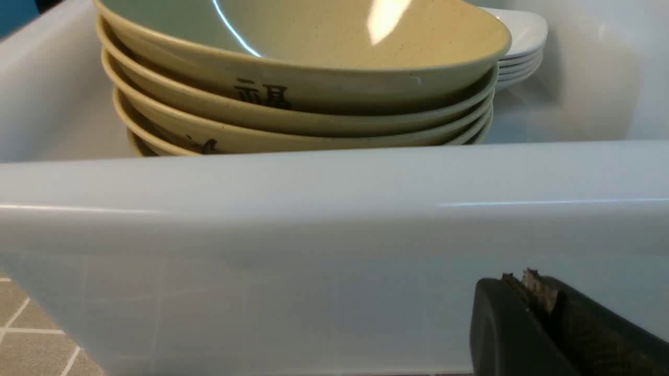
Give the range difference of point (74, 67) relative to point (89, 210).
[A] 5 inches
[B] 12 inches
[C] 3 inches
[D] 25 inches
[A] 5 inches
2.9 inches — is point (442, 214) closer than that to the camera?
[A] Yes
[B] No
[B] No
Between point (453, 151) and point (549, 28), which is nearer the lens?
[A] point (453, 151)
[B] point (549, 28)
[A] point (453, 151)
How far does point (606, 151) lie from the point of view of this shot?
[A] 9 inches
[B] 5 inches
[B] 5 inches
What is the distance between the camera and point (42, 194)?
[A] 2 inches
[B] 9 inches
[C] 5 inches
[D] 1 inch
[C] 5 inches
